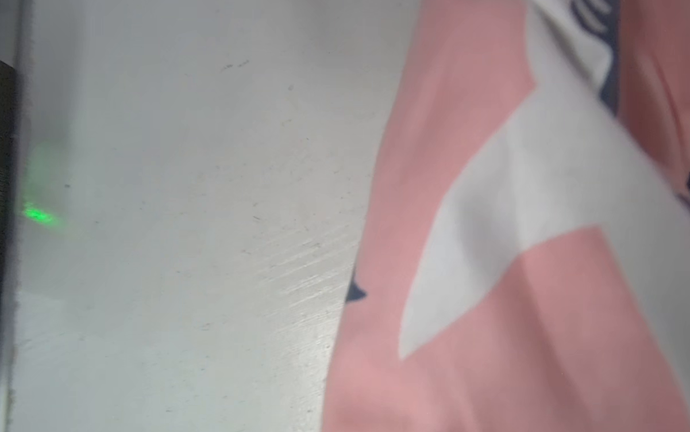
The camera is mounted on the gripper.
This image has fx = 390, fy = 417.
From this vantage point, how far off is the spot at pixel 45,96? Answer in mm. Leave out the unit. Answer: 237
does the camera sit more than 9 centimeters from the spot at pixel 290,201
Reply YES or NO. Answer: YES
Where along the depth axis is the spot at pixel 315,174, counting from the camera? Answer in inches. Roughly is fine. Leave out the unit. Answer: 6
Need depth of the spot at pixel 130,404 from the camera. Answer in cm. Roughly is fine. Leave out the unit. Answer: 16
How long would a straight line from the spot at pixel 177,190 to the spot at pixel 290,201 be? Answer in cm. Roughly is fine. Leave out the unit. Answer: 6
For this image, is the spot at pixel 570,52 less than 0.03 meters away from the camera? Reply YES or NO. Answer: NO
